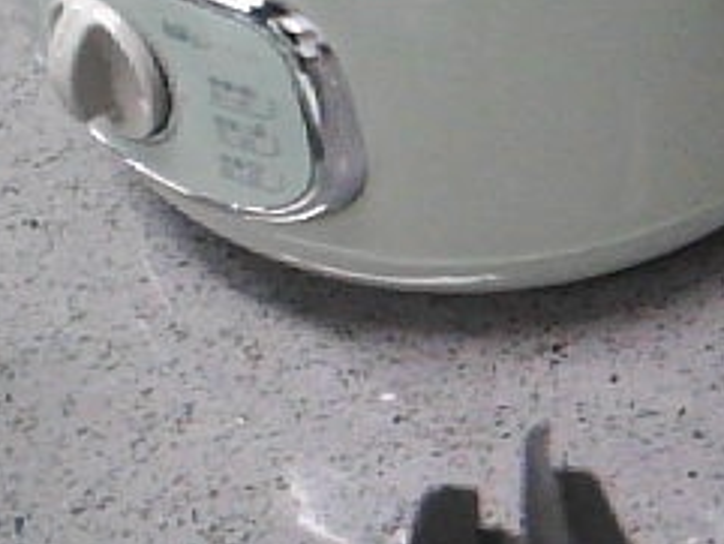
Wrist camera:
**Is the round knob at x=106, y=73 more than 2cm wide from edge to edge?
A: Yes B: No**
A: Yes

**If the robot picked up the round knob, which horizontal direction would it need to carry it to reach the pot at x=479, y=88?
A: right B: left**
A: right

